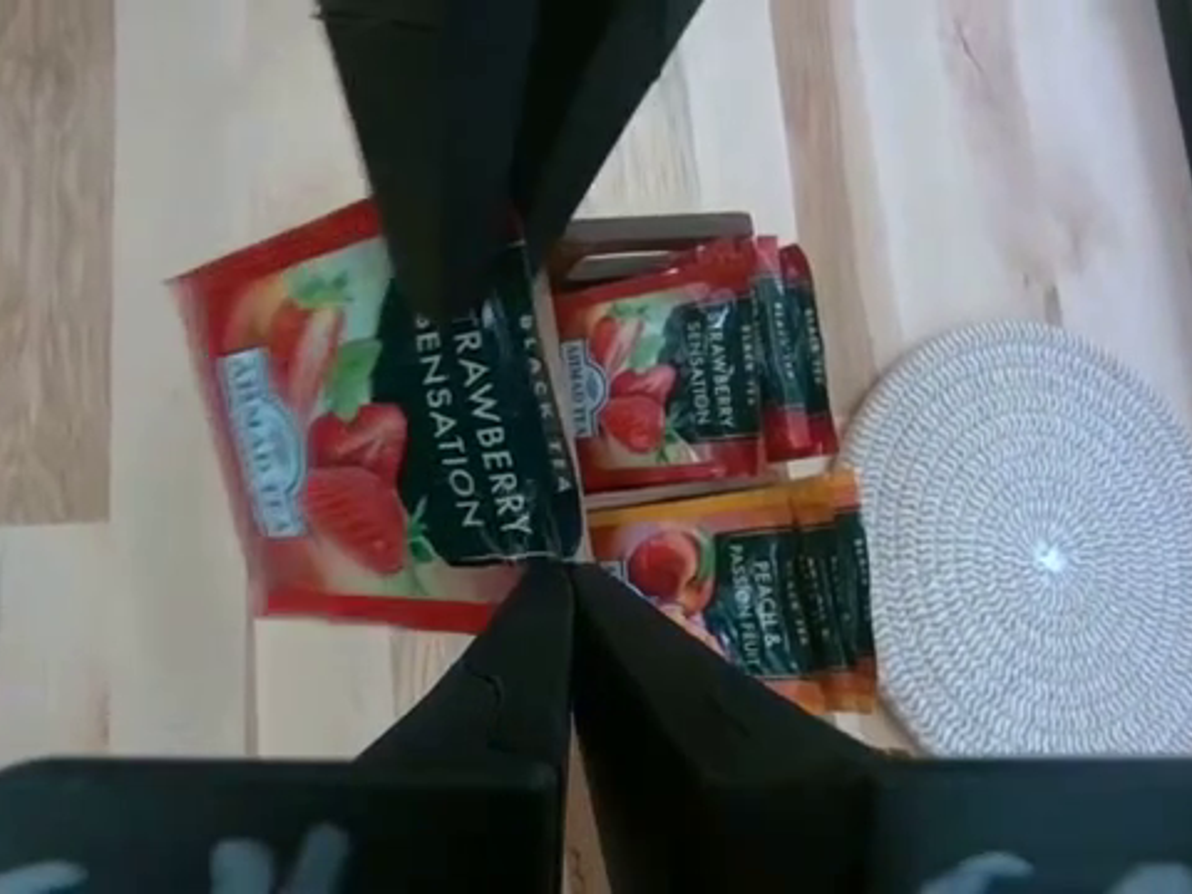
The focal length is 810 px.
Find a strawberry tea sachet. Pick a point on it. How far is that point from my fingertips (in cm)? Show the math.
Where the fingertips would meet: pixel (568, 590), depth ~ 10.9 cm
Strawberry tea sachet: pixel (383, 413), depth ~ 12.5 cm
Ahead = object depth - fingertip depth = 12.5 - 10.9 = 1.6 cm
Right of the fingertips ~ -2.7 cm
Down from the fingertips ~ -2.4 cm
Total distance = sqrt(ahead**2 + right**2 + down**2) = sqrt(1.6**2 + (-2.7)**2 + (-2.4)**2) = 4.0 cm
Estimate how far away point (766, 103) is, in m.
0.340
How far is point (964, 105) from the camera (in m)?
0.365
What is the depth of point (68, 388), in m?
0.257
